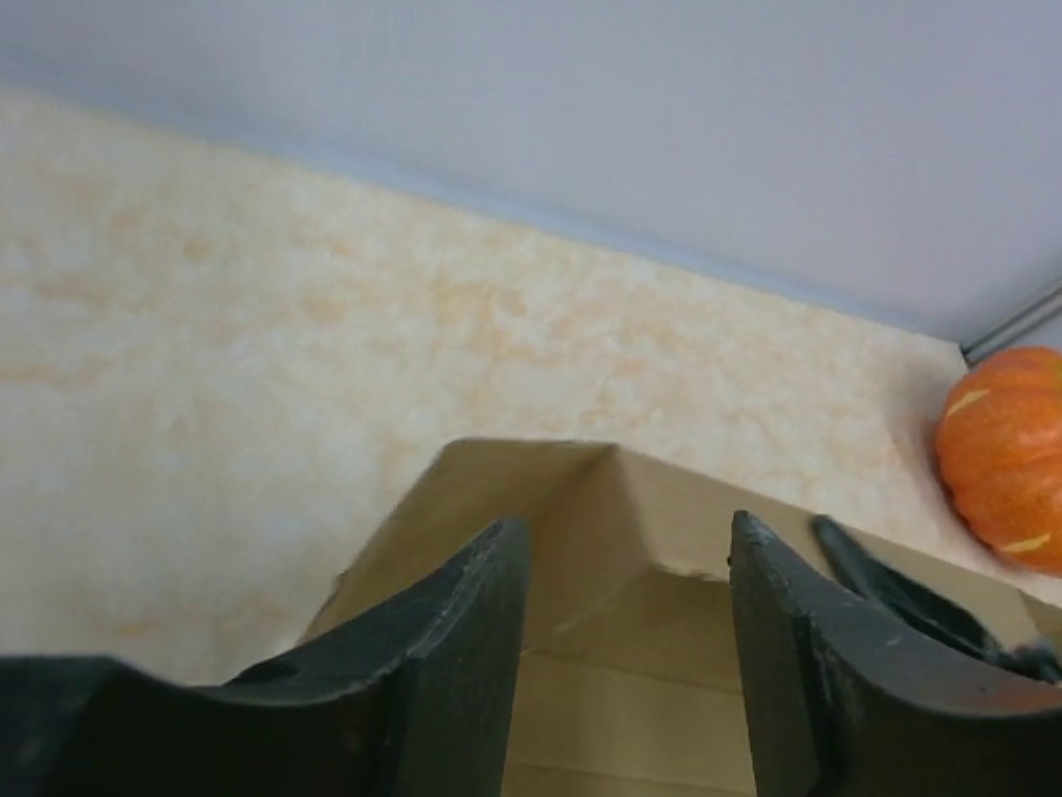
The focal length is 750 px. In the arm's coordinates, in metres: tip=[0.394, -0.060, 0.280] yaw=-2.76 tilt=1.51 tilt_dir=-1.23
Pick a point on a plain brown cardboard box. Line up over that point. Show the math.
Plain brown cardboard box: pixel (631, 794)
Going straight down, the gripper lands at: (307, 769)
Error right in the image ≈ 0.173 m
Error up in the image ≈ 0.008 m, ignoring height (the point only appears below the landing spot because of the viewpoint)
Image right, in the arm's axes = (cos(yaw), sin(yaw)) = (cos(-2.76), sin(-2.76)) = (-0.928, -0.372)
Image up, in the arm's axes = (-sin(yaw), cos(yaw)) = (0.372, -0.928)
Move = error right × image right + error up × image up = 0.173 × (-0.928, -0.372) + 0.008 × (0.372, -0.928) = (-0.158, -0.072) m
New position = tip + move = (0.394, -0.060) + (-0.158, -0.072) = (0.236, -0.132) m
Length of the move = √((-0.158)² + (-0.072)²) = 0.174 m
Lined up to begin with (within 0.02 m)? 0.174 ≥ 0.02, so no
